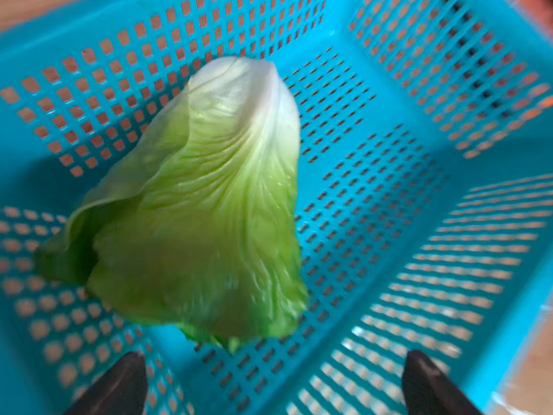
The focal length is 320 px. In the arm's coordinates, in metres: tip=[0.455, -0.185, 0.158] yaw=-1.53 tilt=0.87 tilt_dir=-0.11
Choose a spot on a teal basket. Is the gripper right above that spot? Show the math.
Teal basket: pixel (463, 150)
Spot straight below the gripper: (238, 343)
Error right in the image ≈ 0.200 m
Error up in the image ≈ 0.148 m
Image right, in the arm's axes = (cos(yaw), sin(yaw)) = (cos(-1.53), sin(-1.53)) = (0.041, -0.999)
Image up, in the arm's axes = (-sin(yaw), cos(yaw)) = (0.999, 0.041)
Move = error right × image right + error up × image up = 0.200 × (0.041, -0.999) + 0.148 × (0.999, 0.041) = (0.156, -0.194) m
Target = tip + move = (0.455, -0.185) + (0.156, -0.194) = (0.611, -0.379) m
Distance to move = √(0.156² + (-0.194)²) = 0.249 m
Lined up (within 0.02 m)? 0.249 ≥ 0.02, so no
